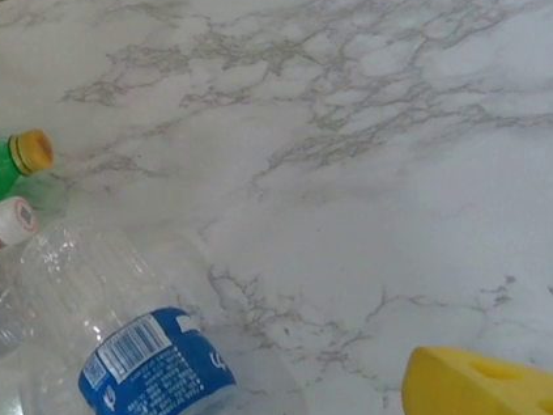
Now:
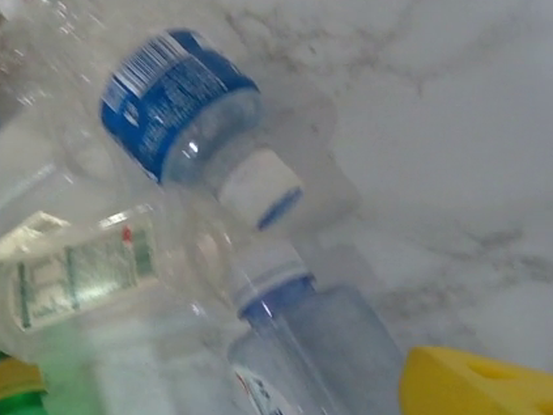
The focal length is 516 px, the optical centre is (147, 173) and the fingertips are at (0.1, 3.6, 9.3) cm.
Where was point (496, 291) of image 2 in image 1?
out of view
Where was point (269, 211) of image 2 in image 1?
out of view
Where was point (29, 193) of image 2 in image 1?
out of view
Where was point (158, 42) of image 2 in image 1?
[142, 326]
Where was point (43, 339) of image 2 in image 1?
out of view
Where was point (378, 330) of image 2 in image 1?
out of view
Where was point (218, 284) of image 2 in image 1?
out of view
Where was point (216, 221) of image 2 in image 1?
out of view
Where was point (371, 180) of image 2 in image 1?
out of view
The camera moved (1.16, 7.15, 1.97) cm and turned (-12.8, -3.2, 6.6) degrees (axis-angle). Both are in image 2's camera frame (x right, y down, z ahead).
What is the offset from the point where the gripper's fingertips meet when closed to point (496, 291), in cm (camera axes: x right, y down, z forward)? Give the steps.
Match in image 1: out of view, so can't triangulate
Depth by eye: about 18.6 cm
Right of the camera = (x - centre x) * depth / focal length = (496 - 147) * 18.6 / 516 = 12.6 cm
Down from the camera = (y - centre y) * depth / focal length = (291 - 173) * 18.6 / 516 = 4.3 cm
From the fingertips = (right, down, depth) - fingertips = (12.6, 4.3, 18.6) - (0.1, 3.6, 9.3) = (12.5, 0.7, 9.3) cm
Is that point where the fingertips would close? no
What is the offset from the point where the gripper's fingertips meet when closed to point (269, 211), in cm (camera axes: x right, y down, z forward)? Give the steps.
Match in image 1: out of view, so can't triangulate
Depth by eye: about 20.6 cm
Right of the camera = (x - centre x) * depth / focal length = (269 - 147) * 20.6 / 516 = 4.9 cm
Down from the camera = (y - centre y) * depth / focal length = (211 - 173) * 20.6 / 516 = 1.5 cm
From the fingertips = (right, down, depth) - fingertips = (4.9, 1.5, 20.6) - (0.1, 3.6, 9.3) = (4.8, -2.1, 11.3) cm
Is that point where the fingertips would close? no
